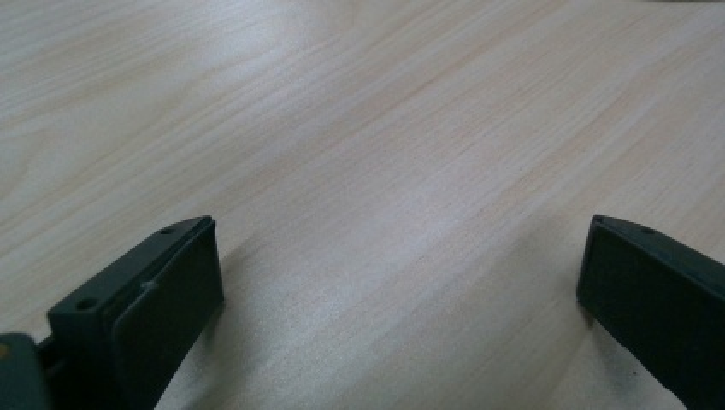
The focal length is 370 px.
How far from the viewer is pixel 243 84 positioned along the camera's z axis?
13.5cm

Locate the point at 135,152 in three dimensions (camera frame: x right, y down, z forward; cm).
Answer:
(-7.6, -1.8, 12.3)

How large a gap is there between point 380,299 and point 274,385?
0.111 ft

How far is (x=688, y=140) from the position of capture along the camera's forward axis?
0.122 m

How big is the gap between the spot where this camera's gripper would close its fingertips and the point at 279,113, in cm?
5.7

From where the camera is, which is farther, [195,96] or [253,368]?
[195,96]

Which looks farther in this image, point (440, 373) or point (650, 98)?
point (650, 98)

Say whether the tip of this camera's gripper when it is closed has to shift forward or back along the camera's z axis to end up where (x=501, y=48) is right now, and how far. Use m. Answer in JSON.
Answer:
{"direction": "forward", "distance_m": 0.027}

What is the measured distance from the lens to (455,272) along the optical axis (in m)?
0.103

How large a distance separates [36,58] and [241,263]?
12.1 centimetres

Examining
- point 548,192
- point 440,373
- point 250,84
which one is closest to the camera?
point 440,373

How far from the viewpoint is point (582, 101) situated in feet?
0.424

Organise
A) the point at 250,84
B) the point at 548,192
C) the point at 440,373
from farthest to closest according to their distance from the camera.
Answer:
the point at 250,84 → the point at 548,192 → the point at 440,373

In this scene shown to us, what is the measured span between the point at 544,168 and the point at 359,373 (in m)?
0.083

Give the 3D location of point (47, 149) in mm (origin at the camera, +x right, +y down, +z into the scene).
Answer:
(-107, -19, 124)

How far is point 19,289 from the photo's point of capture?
10.5cm

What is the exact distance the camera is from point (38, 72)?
13.8 cm

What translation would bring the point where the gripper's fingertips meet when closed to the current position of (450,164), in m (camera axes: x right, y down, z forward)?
(0.018, -0.020, 0.004)

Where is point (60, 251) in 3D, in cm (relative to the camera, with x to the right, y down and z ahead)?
(-9.0, 1.4, 10.9)

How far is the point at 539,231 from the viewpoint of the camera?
109 millimetres

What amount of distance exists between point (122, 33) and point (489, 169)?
151 millimetres

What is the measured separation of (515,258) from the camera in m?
0.105

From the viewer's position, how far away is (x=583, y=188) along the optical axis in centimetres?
11.4

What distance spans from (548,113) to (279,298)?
10.6cm

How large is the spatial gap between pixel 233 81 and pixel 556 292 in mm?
127

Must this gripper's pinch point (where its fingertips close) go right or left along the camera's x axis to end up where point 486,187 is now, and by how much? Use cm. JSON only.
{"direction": "right", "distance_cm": 2.9}

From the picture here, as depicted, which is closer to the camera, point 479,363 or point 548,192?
point 479,363
